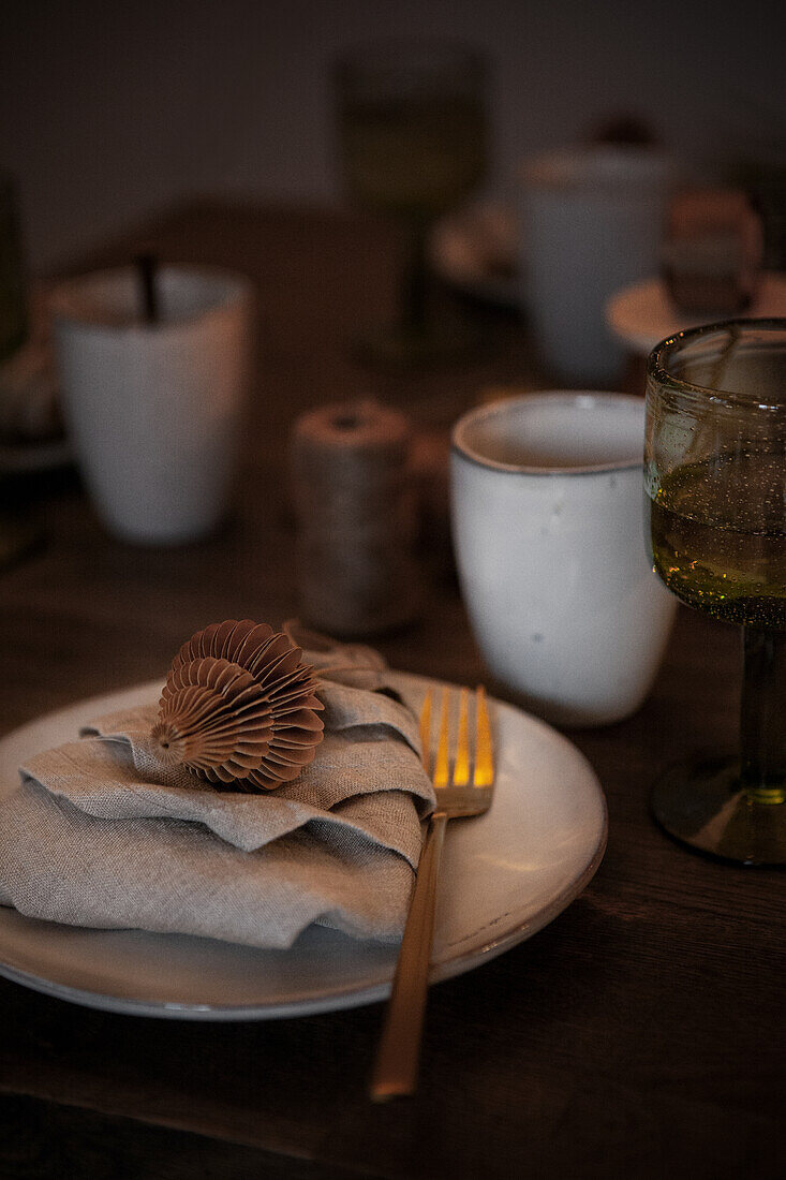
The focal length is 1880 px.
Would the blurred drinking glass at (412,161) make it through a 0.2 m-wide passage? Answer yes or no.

Yes

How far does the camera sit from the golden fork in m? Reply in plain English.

The depth is 0.591 m.

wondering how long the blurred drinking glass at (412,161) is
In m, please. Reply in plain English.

It comes to about 0.195 m.

